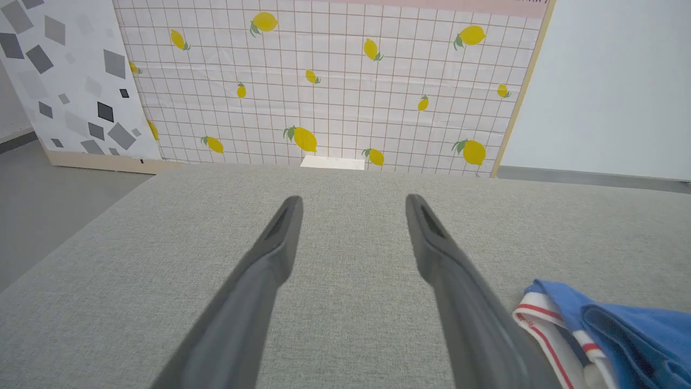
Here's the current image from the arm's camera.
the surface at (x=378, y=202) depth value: 34.6 centimeters
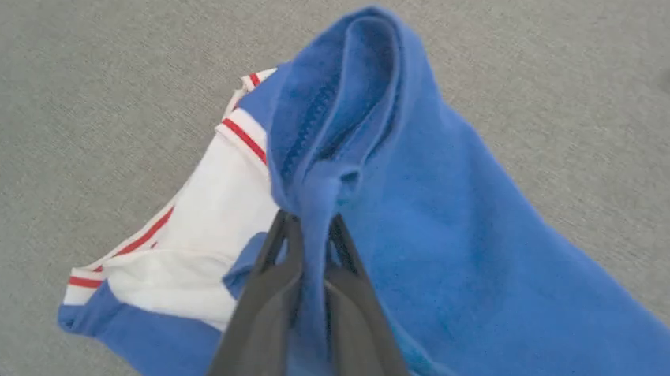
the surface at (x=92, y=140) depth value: 23.2 centimeters
